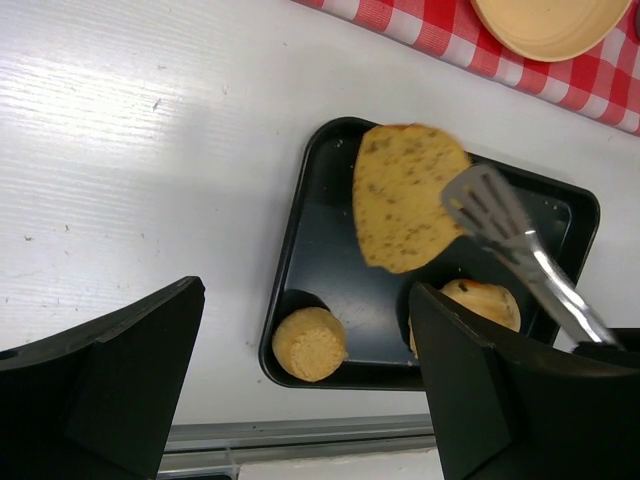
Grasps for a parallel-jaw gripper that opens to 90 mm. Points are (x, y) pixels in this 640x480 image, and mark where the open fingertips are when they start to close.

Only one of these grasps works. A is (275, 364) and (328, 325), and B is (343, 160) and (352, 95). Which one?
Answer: B

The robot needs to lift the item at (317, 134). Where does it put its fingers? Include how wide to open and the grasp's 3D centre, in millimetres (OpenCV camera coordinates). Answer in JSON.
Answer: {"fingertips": [[246, 340], [339, 307]], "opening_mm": 89, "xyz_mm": [-23, 71, 353]}

